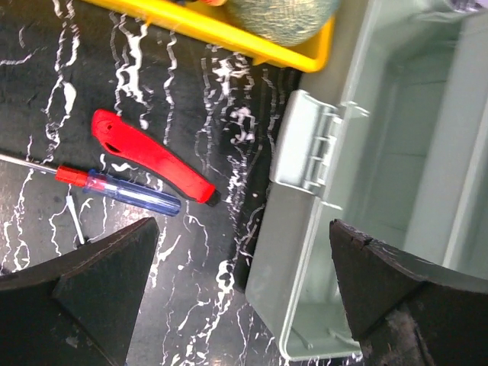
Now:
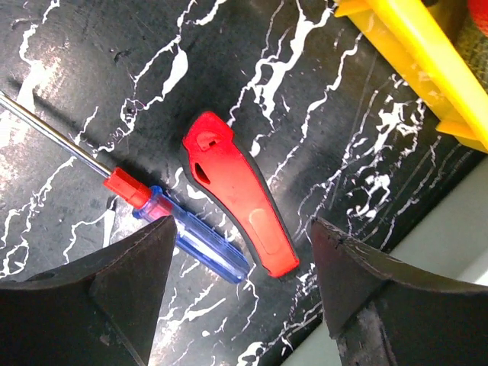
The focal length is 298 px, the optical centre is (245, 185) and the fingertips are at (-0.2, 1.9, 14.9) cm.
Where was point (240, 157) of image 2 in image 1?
[133, 130]
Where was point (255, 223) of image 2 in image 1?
[166, 168]
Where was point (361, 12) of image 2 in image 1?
[158, 19]
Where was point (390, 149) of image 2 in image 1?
[235, 89]
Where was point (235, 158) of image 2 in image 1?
[131, 131]
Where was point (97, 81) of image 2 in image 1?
[24, 121]
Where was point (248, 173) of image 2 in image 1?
[145, 139]
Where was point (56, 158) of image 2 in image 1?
[19, 178]
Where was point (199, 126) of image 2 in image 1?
[95, 120]
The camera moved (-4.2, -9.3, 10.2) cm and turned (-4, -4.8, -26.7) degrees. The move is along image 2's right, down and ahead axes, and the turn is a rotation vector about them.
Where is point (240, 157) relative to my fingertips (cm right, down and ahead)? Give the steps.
Match in image 1: (133, 130)
Lens distortion: small
Corrected for the turn = (133, 130) rotated by (4, 4.8, 26.7) degrees = (199, 71)
Shift in y = 71 - 157 = -86 px
Pixels from centre = 71 - 185 = -114 px
Depth = (focal length * move down - pixels from centre * move ahead) / shift = (298 * (-9.3) - (-114) * 10.2) / (-86) = (-2771.4 - (-1162.8)) / (-86) = -1608.6 / (-86) = 18.7 cm
Right of the camera = (x - centre x) * depth / focal length = (240 - 245) * 18.7 / 298 = -0.3 cm
Down from the camera = (y - centre y) * depth / focal length = (157 - 185) * 18.7 / 298 = -1.8 cm
Offset = (right, down, depth) - fingertips = (-0.3, -1.8, 18.7) - (-0.2, 1.9, 14.9) = (-0.1, -3.7, 3.8) cm
Would the fingertips close on that exact spot? no
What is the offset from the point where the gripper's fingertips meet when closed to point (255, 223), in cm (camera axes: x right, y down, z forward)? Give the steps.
Match in image 1: (166, 168)
Lens distortion: small
Corrected for the turn = (166, 168) rotated by (4, 4.8, 26.7) degrees = (211, 120)
Shift in y = 120 - 223 = -103 px
Pixels from centre = 120 - 185 = -65 px
Depth = (focal length * move down - pixels from centre * move ahead) / shift = (298 * (-9.3) - (-65) * 10.2) / (-103) = (-2771.4 - (-663)) / (-103) = -2108.4 / (-103) = 20.5 cm
Right of the camera = (x - centre x) * depth / focal length = (255 - 245) * 20.5 / 298 = 0.7 cm
Down from the camera = (y - centre y) * depth / focal length = (223 - 185) * 20.5 / 298 = 2.6 cm
Offset = (right, down, depth) - fingertips = (0.7, 2.6, 20.5) - (-0.2, 1.9, 14.9) = (0.9, 0.7, 5.6) cm
Would the fingertips close on that exact spot? no
